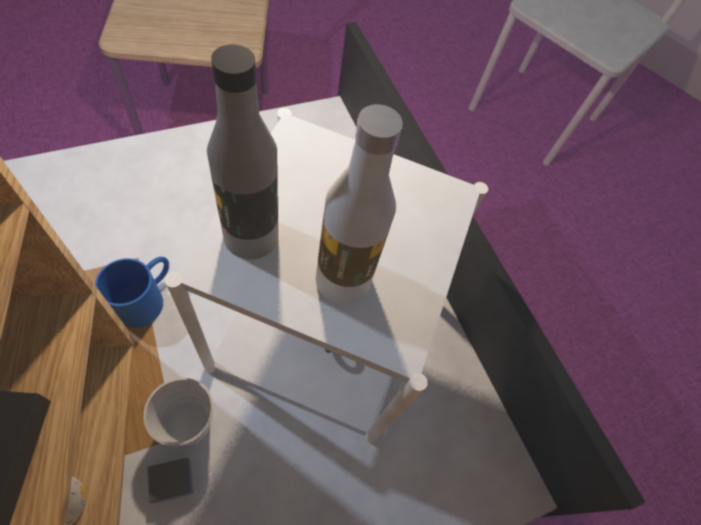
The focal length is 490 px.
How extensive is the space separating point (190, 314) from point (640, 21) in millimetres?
1872

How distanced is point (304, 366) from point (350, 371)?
0.07 meters

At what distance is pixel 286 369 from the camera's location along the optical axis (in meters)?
0.76

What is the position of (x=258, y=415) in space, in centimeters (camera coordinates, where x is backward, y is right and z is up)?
(-74.1, -13.7, -22.9)

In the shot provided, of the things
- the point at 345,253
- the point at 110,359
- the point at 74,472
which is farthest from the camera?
the point at 110,359

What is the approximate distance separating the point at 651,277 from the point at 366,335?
1629 mm

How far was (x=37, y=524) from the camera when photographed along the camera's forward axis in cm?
47.7

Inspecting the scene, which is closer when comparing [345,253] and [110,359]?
[345,253]

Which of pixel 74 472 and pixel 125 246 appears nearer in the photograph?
pixel 74 472

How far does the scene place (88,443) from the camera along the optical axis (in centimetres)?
68.4

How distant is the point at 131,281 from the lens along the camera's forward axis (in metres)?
0.80

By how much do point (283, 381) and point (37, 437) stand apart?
0.33m

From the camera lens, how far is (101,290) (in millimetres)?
737

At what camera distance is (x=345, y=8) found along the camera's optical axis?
2291 mm

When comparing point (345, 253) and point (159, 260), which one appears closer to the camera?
point (345, 253)

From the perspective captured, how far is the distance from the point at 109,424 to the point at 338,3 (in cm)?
217.6

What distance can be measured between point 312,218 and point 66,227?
0.54 meters

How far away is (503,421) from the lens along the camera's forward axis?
0.78 m

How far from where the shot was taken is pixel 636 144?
207.6 centimetres

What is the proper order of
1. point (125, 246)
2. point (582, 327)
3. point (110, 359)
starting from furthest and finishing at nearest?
1. point (582, 327)
2. point (125, 246)
3. point (110, 359)

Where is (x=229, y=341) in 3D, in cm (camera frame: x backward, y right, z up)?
(-77.3, -19.0, -12.4)

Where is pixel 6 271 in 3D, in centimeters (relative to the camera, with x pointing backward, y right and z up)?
(-40.5, -28.2, -0.8)

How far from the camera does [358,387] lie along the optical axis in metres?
0.76
